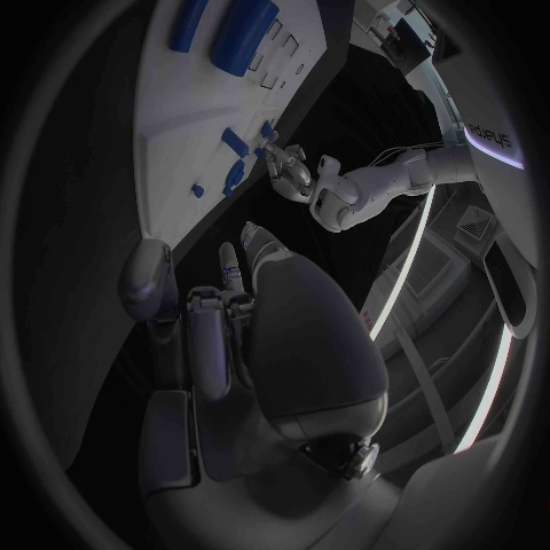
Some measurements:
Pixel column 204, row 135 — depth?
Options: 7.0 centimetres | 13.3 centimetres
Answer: 13.3 centimetres
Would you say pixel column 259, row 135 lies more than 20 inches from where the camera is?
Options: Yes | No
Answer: No
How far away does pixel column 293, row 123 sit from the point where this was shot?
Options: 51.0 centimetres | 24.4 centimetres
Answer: 51.0 centimetres
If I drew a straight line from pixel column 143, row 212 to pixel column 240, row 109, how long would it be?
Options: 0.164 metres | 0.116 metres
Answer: 0.164 metres
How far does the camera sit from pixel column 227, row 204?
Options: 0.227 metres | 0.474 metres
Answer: 0.474 metres
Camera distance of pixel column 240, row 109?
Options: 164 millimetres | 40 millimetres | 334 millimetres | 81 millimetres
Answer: 164 millimetres
